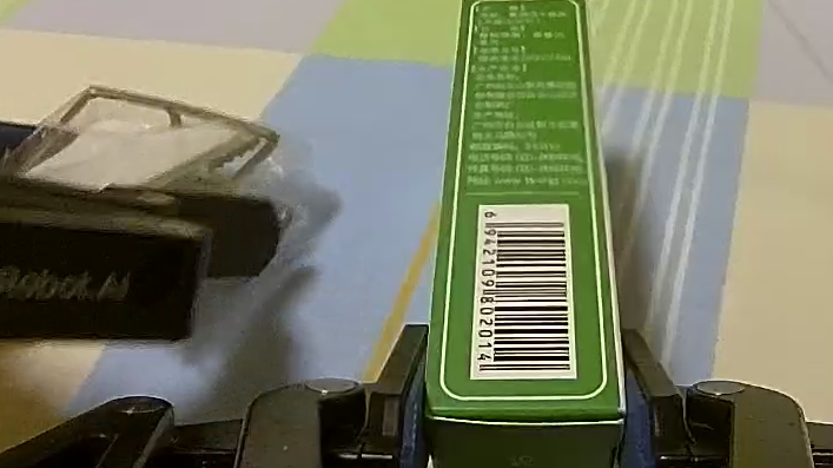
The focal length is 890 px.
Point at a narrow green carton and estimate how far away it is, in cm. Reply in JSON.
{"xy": [526, 406], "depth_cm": 11.2}
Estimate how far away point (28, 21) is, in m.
0.313
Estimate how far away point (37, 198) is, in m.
0.117
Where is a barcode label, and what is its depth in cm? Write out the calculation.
Location: (526, 294)
Edge pixels: (474, 292), (572, 292)
Span in the image = 572 - 474 = 98 px
Real span ≈ 1.4 cm
Depth = focal length * real span / span in the image = 890 * 1.4 / 98 = 12.7 cm
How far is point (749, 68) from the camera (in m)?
0.273
